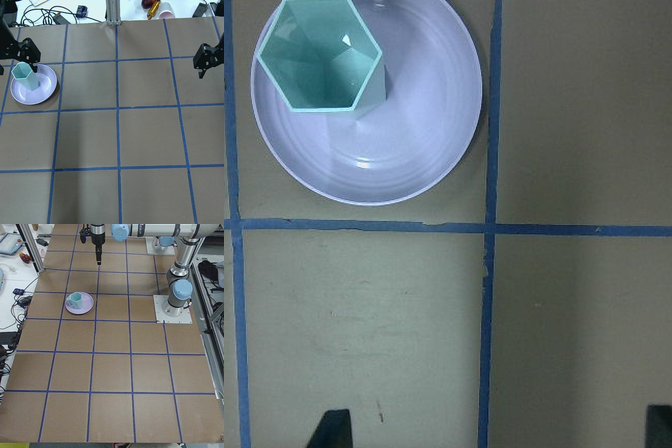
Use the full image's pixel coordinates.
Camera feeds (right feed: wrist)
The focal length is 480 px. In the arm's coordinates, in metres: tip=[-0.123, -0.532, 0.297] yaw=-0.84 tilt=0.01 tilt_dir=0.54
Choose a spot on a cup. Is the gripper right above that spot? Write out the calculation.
Cup: at (321, 52)
Spot straight below the gripper: (472, 273)
Gap right in the image ~ -0.126 m
Gap up in the image ~ 0.199 m
Image right, in the arm's axes = (cos(yaw), sin(yaw)) = (cos(-0.84), sin(-0.84)) = (0.667, -0.745)
Image up, in the arm's axes = (-sin(yaw), cos(yaw)) = (0.745, 0.667)
Move = gap right * image right + gap up * image up = -0.126 * (0.667, -0.745) + 0.199 * (0.745, 0.667) = (0.064, 0.227) m
Goal = tip + move = (-0.123, -0.532) + (0.064, 0.227) = (-0.059, -0.305) m
Length of the move = sqrt(0.064**2 + 0.227**2) = 0.236 m
Lined up (within 0.02 m)? 0.236 >= 0.02, so no
